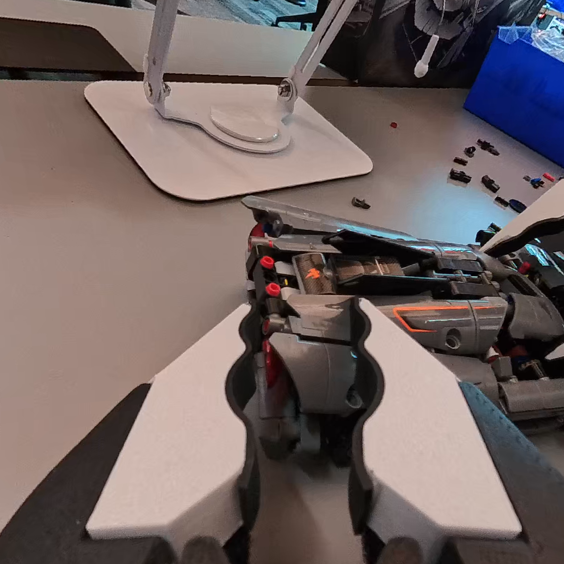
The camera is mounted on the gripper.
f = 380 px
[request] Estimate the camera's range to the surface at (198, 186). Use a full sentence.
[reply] From where the picture was taken, the surface at (198, 186) is about 0.298 metres away.
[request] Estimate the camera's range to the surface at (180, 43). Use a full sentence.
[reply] From where the picture was taken, the surface at (180, 43) is about 0.490 metres away.
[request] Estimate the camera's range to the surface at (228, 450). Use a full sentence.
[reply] From where the picture was taken, the surface at (228, 450) is about 0.072 metres away.
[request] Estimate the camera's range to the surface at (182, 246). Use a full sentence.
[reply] From where the picture was taken, the surface at (182, 246) is about 0.254 metres away.
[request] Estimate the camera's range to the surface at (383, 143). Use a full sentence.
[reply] From where the picture was taken, the surface at (383, 143) is about 0.459 metres away.
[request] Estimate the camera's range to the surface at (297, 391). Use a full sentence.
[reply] From where the picture was taken, the surface at (297, 391) is about 0.127 metres away.
